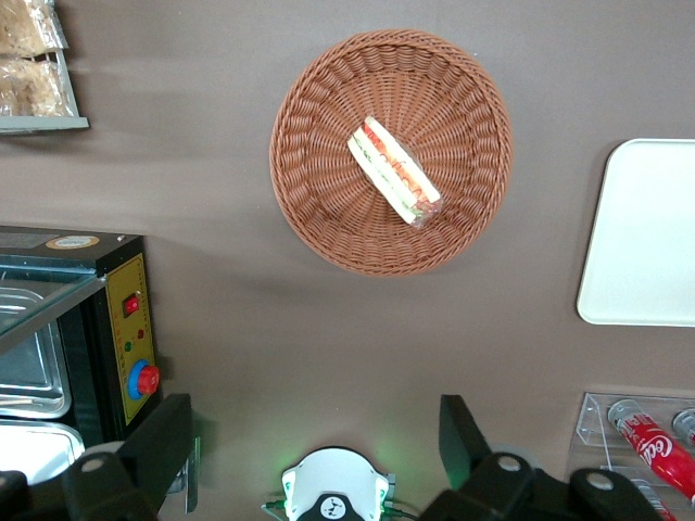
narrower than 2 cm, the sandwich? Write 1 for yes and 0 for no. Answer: 0
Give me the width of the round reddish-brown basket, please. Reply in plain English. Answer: The physical width of the round reddish-brown basket comes out to 29.2 cm.
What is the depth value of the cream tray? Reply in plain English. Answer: The estimated depth of the cream tray from the camera is 58.5 cm.
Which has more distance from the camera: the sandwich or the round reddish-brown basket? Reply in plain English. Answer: In terms of distance to the camera, between the round reddish-brown basket and the sandwich the larger belongs to the round reddish-brown basket.
